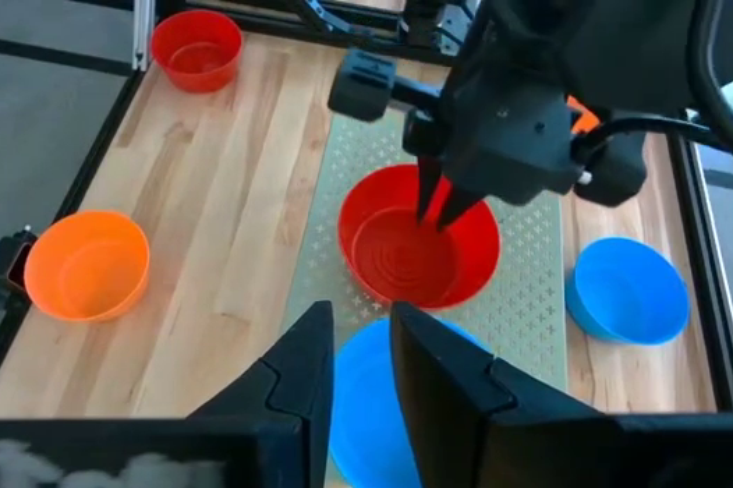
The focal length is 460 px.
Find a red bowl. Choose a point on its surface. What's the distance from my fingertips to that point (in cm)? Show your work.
Where the fingertips would meet: pixel (371, 327), depth ≈ 10.9 cm
Red bowl: pixel (421, 265), depth ≈ 35.0 cm
Ahead = object depth − fingertip depth = 35.0 − 10.9 = 24.1 cm
Right of the fingertips ≈ 6.2 cm
Down from the fingertips ≈ -0.6 cm
Distance = √(ahead² + right² + down²) = √(24.1² + 6.2² + (-0.6)²) = 24.9 cm
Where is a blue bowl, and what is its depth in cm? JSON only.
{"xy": [626, 287], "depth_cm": 51.5}
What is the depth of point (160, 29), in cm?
59.3
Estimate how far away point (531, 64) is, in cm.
21.7
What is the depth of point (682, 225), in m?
0.56
